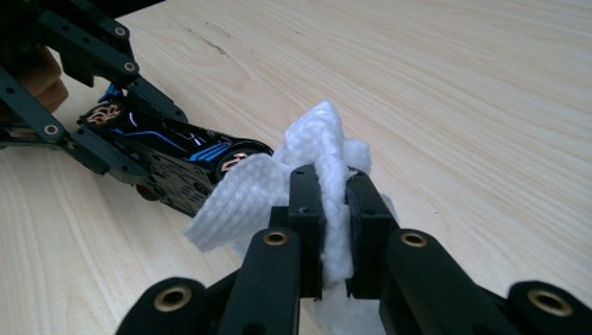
sensor-to-point at (513, 116) distance ... 22 cm
nearer to lens (the point at (395, 87) / the white wipe @ (330, 168)) ... The white wipe @ (330, 168)
further back: the point at (331, 78) or the point at (101, 300) ... The point at (331, 78)
camera-to-point at (380, 217) distance ... 7 cm
the point at (268, 173) camera range ... 10 cm
viewer distance to the point at (413, 215) ... 18 cm
Euclidean the white wipe @ (330, 168)–the point at (268, 173) ... 2 cm
